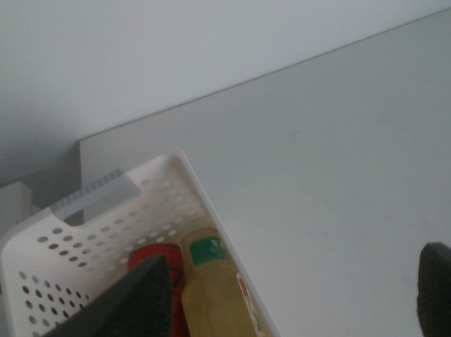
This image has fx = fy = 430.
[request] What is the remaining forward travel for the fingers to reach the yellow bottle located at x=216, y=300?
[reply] Approx. 22.6 cm.
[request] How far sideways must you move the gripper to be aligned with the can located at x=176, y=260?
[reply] Left: 11.2 cm.
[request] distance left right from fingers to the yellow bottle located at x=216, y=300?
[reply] Left: 6.4 cm.
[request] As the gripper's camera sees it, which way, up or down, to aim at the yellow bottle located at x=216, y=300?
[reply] Down.
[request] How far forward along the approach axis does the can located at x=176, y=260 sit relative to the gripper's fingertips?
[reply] Approx. 28.2 cm.
